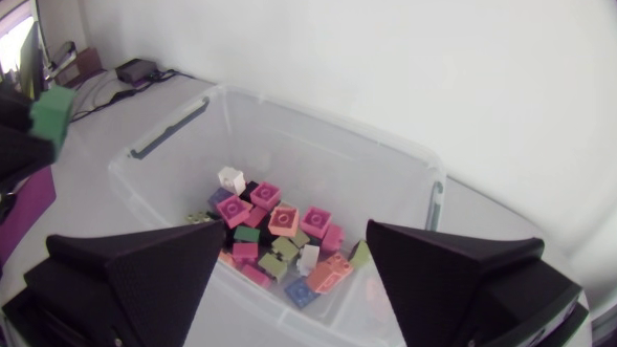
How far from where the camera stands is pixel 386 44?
0.36m

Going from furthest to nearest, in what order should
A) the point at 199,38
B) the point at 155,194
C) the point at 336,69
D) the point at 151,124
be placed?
the point at 199,38 > the point at 151,124 > the point at 336,69 > the point at 155,194

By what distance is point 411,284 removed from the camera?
68 millimetres

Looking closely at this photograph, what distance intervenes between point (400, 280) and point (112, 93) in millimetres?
1022

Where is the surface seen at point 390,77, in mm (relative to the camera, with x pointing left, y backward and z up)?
(-152, -396, 176)

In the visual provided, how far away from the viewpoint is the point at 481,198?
399mm

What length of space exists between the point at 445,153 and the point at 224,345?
0.50 metres

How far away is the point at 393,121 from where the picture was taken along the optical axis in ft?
1.48

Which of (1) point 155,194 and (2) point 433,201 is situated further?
(1) point 155,194

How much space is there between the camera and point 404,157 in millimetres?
218

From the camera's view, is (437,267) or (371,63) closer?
(437,267)

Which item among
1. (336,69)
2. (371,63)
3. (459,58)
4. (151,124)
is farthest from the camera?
(151,124)

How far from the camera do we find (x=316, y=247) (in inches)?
11.45

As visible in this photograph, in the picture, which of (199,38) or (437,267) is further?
(199,38)

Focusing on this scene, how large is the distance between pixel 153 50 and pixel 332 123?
36.74 inches

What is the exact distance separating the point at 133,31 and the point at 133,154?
101.8cm

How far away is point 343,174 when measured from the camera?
10.69 inches

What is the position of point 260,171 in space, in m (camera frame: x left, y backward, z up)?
(0.070, -0.340, 0.003)

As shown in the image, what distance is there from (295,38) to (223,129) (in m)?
0.28

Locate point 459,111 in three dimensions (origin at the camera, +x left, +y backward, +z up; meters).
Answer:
(-0.275, -0.360, 0.109)

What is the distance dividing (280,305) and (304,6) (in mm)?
478

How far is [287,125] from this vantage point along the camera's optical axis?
26.3cm

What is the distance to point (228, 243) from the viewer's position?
29.0 centimetres
